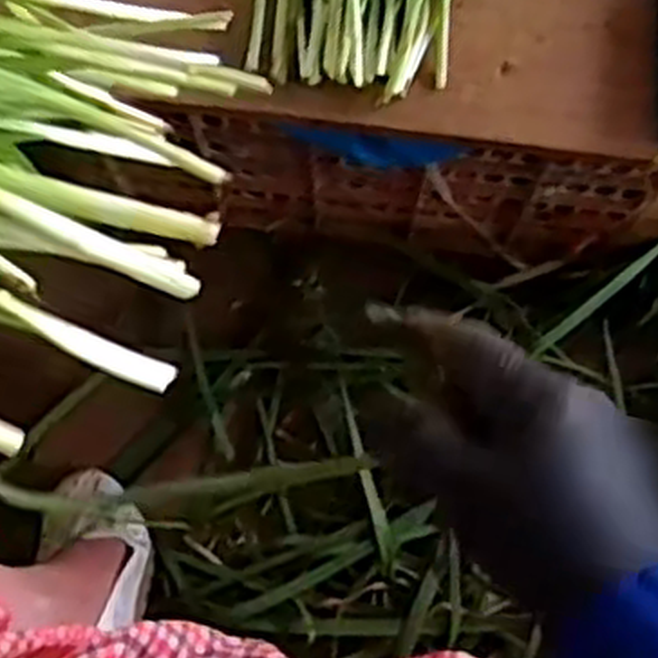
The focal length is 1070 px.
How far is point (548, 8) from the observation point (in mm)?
564

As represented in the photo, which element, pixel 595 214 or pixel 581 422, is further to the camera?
pixel 595 214

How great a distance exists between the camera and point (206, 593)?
2.544 feet

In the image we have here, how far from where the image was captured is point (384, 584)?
2.498ft

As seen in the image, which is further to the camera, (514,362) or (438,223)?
(438,223)

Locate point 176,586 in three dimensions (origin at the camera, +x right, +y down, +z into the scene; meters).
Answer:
(-0.108, 0.181, 0.773)

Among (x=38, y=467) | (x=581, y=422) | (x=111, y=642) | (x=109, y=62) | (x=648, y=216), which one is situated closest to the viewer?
(x=109, y=62)

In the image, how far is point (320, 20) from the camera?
54.1 cm

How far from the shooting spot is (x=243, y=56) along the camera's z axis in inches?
21.57

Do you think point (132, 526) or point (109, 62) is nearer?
point (109, 62)

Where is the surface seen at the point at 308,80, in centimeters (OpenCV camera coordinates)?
(-1.1, -12.7, 54.1)

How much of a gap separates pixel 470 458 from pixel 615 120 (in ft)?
0.782

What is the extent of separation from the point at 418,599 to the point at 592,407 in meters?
0.405

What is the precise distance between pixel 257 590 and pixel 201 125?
1.078ft

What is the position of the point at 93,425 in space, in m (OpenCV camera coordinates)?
(-0.177, 0.072, 0.810)

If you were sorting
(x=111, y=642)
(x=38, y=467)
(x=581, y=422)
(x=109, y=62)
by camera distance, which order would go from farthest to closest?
(x=38, y=467), (x=111, y=642), (x=581, y=422), (x=109, y=62)

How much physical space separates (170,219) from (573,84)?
0.991 ft

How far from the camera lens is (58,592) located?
2.142 feet

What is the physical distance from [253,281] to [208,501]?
0.169 meters

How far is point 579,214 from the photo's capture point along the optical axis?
756mm

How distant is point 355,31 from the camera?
53.4cm

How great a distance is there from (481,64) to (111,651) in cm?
33.9

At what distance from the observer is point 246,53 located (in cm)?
54.6
